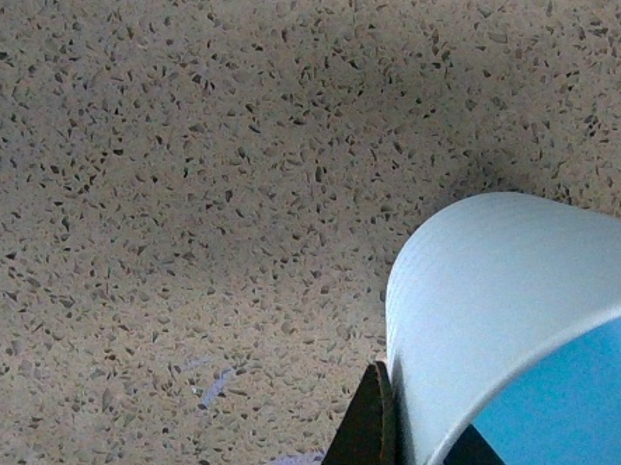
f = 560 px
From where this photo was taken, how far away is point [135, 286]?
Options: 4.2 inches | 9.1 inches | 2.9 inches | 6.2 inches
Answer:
6.2 inches
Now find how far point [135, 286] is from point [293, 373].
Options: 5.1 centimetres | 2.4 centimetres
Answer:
5.1 centimetres
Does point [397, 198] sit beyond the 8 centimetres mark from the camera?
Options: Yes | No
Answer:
Yes
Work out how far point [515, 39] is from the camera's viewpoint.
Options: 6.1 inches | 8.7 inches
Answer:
6.1 inches
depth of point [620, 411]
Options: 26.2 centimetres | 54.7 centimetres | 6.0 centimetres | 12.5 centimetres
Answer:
12.5 centimetres
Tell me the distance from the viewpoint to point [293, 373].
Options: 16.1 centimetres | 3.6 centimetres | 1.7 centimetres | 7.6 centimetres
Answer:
16.1 centimetres
